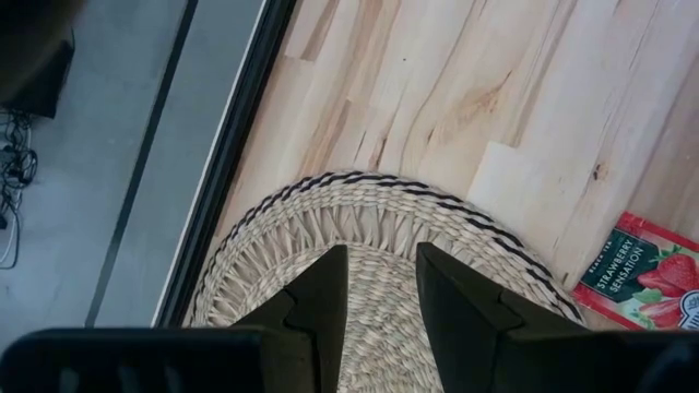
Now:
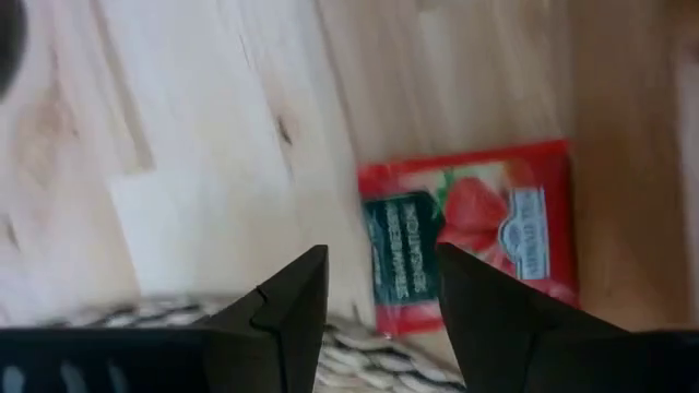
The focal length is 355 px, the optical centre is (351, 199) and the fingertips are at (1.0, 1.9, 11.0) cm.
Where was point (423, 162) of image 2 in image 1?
[665, 232]
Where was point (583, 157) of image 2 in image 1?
out of view
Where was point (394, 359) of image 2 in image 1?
[570, 312]
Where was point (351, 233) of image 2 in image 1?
[595, 238]
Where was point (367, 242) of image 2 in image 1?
[600, 248]
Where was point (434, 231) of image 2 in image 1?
[645, 268]
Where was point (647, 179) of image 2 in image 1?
out of view
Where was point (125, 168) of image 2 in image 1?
[502, 139]
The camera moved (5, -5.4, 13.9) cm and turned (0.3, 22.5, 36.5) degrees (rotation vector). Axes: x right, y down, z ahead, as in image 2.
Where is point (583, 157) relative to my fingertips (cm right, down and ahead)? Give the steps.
Match in image 1: out of view, so can't triangulate
Depth ≈ 12.4 cm
Right of the camera = (x − centre x) × depth / focal length = (583 − 351) × 12.4 / 355 = 8.1 cm
Down from the camera = (y − centre y) × depth / focal length = (157 − 199) × 12.4 / 355 = -1.5 cm
From the fingertips = (right, down, depth) − fingertips = (8.1, -1.5, 12.4) − (1.0, 1.9, 11.0) = (7.1, -3.4, 1.4) cm
Between the fingers? no
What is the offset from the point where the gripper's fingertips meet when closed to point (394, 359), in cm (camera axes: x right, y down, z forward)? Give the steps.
Match in image 1: (570, 312)
Lens distortion: small
Without the rotation = (570, 312) rotated by (-0.3, -22.5, -36.5) degrees = (435, 206)
Shift in y = 206 − 359 = -153 px
Pixels from centre = 206 − 199 = 7 px
Depth = (focal length × move down − pixels from centre × move ahead) / shift = (355 × (-5.4) − 7 × 13.9) / (-153) = (-1917 − 97.3) / (-153) = -2014.3 / (-153) = 13.2 cm
Right of the camera = (x − centre x) × depth / focal length = (394 − 351) × 13.2 / 355 = 1.6 cm
Down from the camera = (y − centre y) × depth / focal length = (359 − 199) × 13.2 / 355 = 5.9 cm
From the fingertips = (right, down, depth) − fingertips = (1.6, 5.9, 13.2) − (1.0, 1.9, 11.0) = (0.6, 4.0, 2.2) cm
Between the fingers? no
